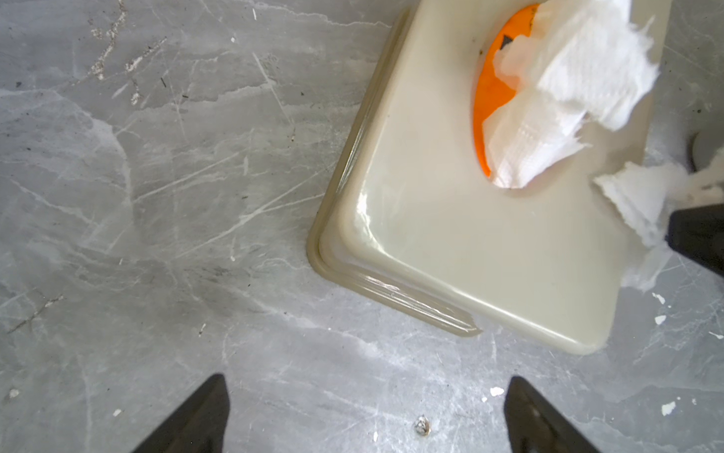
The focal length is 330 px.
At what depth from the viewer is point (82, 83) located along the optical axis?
0.193m

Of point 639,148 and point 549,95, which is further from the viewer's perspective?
point 639,148

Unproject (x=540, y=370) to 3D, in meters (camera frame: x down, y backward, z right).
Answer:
(0.086, -0.219, 0.115)

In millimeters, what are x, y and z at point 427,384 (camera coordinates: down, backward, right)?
(88, -207, 40)

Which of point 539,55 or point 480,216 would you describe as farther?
point 480,216

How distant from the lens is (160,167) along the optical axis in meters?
0.195

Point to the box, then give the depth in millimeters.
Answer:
(475,236), 125 millimeters

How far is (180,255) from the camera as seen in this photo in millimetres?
192

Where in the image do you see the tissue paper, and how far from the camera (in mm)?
(568, 82), 97 mm

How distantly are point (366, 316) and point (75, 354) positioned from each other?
157 millimetres

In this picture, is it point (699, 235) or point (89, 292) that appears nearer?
point (699, 235)

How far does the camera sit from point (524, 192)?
0.131m

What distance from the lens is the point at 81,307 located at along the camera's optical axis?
0.182 meters

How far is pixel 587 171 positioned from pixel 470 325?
11.4cm

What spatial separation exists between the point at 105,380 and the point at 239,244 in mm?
94

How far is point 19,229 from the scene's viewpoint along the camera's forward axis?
180mm

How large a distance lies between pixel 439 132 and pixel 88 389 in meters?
0.213

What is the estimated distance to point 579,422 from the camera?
22.0 cm

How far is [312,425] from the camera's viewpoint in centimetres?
19.4
